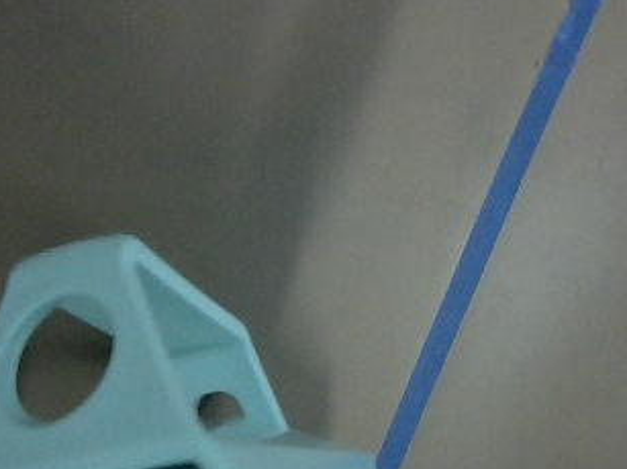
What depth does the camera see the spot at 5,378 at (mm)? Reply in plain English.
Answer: It's about 158 mm away.
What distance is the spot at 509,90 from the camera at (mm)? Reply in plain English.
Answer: The spot at 509,90 sits about 270 mm away.
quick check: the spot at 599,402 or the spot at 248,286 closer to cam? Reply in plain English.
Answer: The spot at 248,286 is in front.
